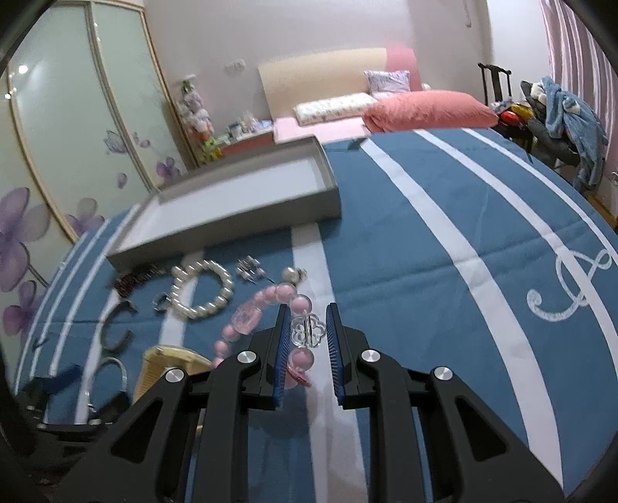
Input: Is pixel [323, 290] nearer to the camera than pixel [389, 57], or the other way round? Answer in a sentence.
Output: When pixel [389, 57] and pixel [323, 290] are compared by distance to the camera, the closer is pixel [323, 290].
Input: Estimate how far pixel [448, 198] lies from pixel [330, 242] in the physical scene. (in inches) A rough figure will do. Answer in a sentence.
Output: The vector from pixel [330, 242] to pixel [448, 198] has a length of 6 inches.
Input: What distance separates pixel [207, 250] from the camera? (in inches) A rough figure will do. Answer in a sentence.
Output: Pixel [207, 250] lies at roughly 10 inches from the camera.
Input: Can you tell how far pixel [128, 165] is from the camera? (in inches) A rough figure will do. Answer in a sentence.
Output: The distance from the camera to pixel [128, 165] comes out to 46 inches.
Input: Work out how far pixel [342, 368] is from the camera's viewpoint. (in inches) A rough figure will do. Answer in a sentence.
Output: Seen from the camera, pixel [342, 368] lies at a depth of 3 inches.
Input: is pixel [330, 242] closer than 14 inches to the camera
Output: Yes.
